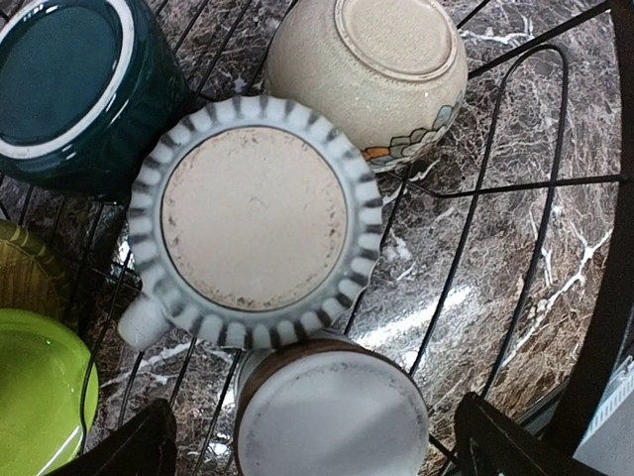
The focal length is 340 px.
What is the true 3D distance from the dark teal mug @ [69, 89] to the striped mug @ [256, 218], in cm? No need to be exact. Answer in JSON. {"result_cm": 8}
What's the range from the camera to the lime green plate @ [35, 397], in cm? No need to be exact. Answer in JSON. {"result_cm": 13}
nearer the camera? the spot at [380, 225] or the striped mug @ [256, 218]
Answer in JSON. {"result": "striped mug @ [256, 218]"}
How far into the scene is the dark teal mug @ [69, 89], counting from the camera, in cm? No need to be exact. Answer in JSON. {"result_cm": 8}
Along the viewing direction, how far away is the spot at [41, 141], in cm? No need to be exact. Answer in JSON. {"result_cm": 8}
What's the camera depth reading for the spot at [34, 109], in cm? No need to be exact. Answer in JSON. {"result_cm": 8}
